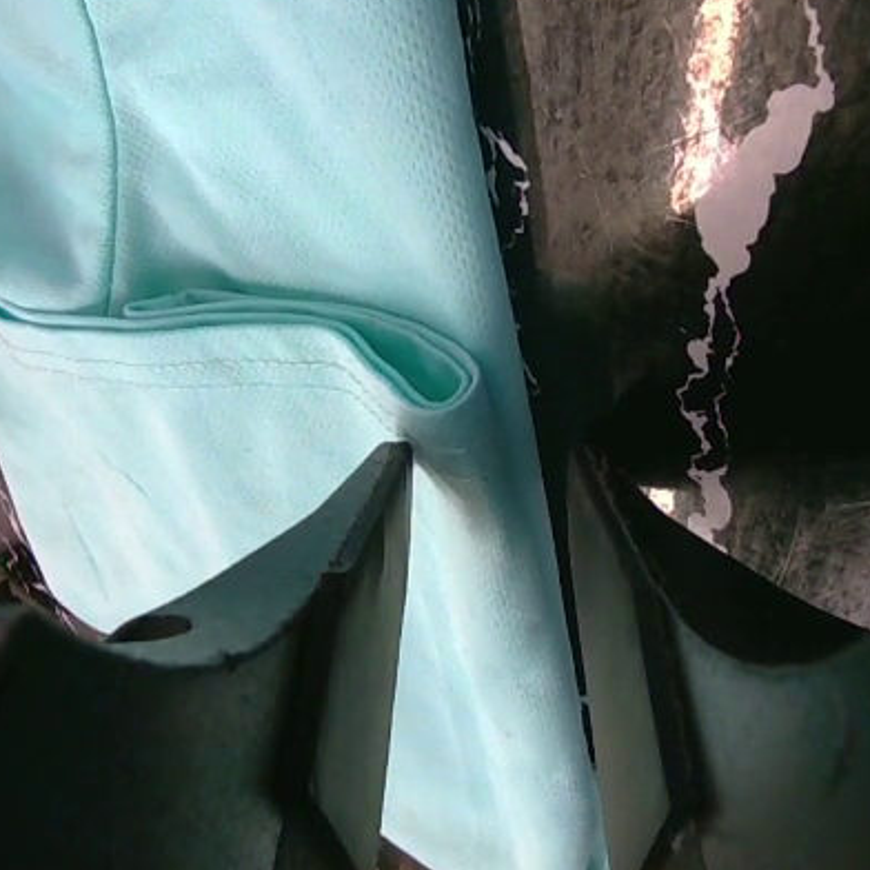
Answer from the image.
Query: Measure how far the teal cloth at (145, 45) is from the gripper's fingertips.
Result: It's 0.097 meters.
